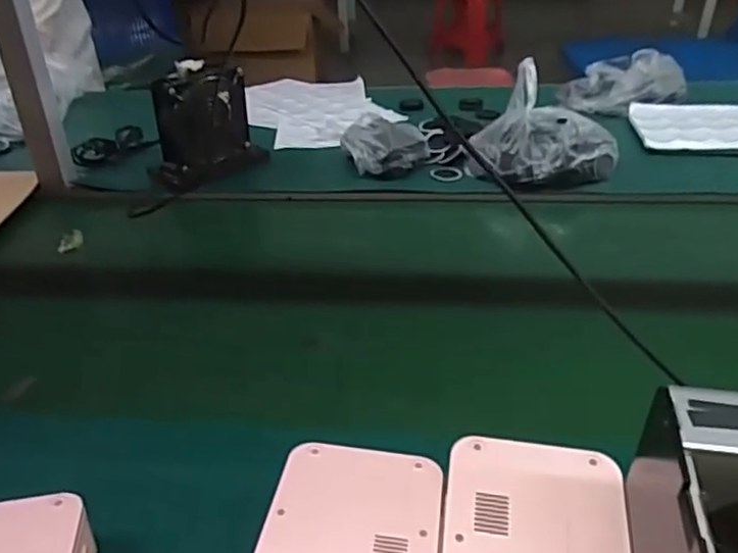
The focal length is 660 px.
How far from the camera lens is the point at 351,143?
2.873 ft

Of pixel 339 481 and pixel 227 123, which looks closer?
pixel 339 481

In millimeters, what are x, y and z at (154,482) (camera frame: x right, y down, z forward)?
(-217, 208, 655)

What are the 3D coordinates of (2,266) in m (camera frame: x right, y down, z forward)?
(-0.396, -0.010, 0.689)

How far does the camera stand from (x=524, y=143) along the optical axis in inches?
32.49

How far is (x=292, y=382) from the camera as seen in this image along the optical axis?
81.5 centimetres

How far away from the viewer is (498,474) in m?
0.398

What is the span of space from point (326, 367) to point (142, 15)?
7.359ft

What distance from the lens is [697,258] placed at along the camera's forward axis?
2.846ft

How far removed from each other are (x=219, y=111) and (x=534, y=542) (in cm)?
68.7

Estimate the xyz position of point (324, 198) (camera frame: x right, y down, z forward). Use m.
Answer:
(-0.060, -0.103, 0.870)

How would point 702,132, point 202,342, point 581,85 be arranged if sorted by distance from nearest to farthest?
point 202,342 < point 702,132 < point 581,85

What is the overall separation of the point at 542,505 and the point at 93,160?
30.10 inches

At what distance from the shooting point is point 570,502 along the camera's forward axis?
1.260 feet

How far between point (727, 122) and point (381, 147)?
493mm

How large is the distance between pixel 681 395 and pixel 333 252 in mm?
612

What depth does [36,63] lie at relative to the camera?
2.551ft

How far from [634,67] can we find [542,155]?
32.7cm

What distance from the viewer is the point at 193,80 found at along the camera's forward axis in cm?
83.3

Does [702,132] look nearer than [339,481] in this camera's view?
No

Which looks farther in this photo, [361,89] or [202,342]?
[361,89]

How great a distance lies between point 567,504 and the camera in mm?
383

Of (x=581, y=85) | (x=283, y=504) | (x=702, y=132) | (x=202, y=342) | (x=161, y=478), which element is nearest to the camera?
(x=283, y=504)
